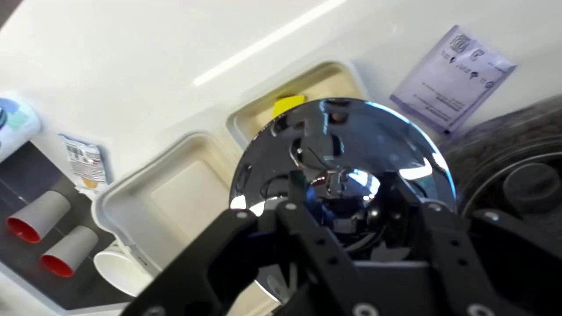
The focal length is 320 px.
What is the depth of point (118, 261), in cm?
36.8
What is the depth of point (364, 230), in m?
0.164
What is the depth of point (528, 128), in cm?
19.8
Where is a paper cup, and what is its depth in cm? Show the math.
Pixel: (30, 223)
Edges: (28, 205), (52, 227)
Size in pixels = √((52 - 28)² + (227 - 205)²) = 33 px
True size ≈ 8.0 cm
Distance = focal length × true size / size in pixels = 320 × 8.0 / 33 = 77.6 cm
